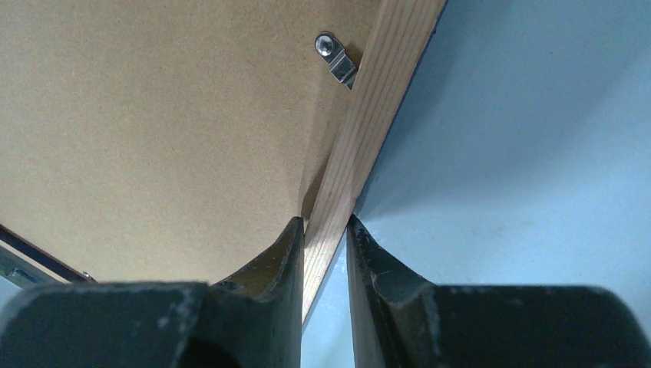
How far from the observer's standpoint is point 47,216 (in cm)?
28.1

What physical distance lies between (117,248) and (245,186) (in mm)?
164

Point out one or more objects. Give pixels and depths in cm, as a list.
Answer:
- rail (384,84): 10.9 cm

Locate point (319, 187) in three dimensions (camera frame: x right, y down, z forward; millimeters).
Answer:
(-4, 1, 152)

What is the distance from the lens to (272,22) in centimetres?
11.8

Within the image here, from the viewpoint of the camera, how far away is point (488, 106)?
107 millimetres

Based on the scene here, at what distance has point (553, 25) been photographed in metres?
0.089

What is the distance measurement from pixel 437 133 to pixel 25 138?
0.269m

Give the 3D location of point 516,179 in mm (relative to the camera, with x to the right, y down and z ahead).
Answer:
(66, -2, 116)

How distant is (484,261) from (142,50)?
17.8 cm

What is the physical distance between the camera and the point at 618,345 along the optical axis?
0.101 ft

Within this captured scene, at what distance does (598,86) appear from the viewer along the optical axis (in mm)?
92

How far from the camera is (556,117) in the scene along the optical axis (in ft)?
0.330

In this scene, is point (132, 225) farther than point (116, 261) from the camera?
No

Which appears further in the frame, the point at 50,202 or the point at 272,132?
the point at 50,202

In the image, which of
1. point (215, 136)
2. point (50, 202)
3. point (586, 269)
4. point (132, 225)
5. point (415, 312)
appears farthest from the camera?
point (50, 202)

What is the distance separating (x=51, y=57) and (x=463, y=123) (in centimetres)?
20.7

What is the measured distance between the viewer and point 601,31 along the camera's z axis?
0.086 meters
